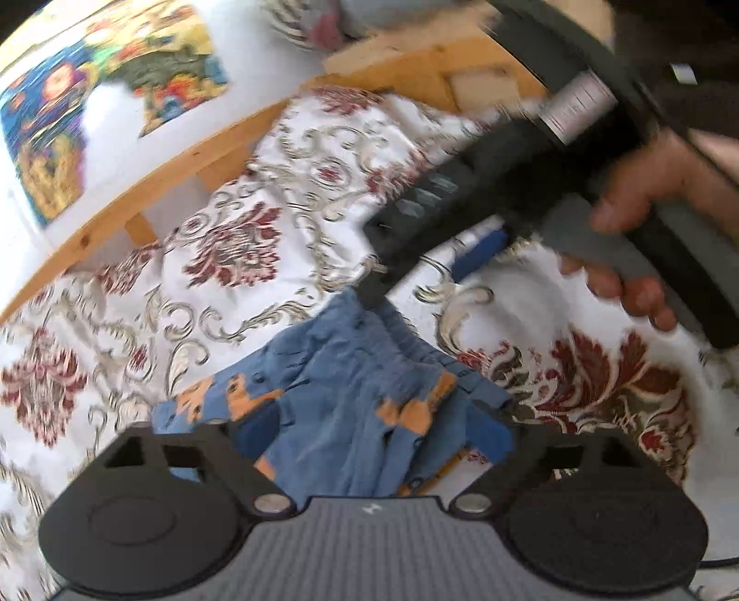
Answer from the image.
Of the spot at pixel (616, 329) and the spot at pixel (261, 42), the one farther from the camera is the spot at pixel (261, 42).
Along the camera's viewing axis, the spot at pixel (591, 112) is 9 cm out.
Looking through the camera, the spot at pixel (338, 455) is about 16 cm away.
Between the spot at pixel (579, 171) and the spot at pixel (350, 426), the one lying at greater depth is the spot at pixel (350, 426).
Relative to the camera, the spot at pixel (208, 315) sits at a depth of 37 cm.
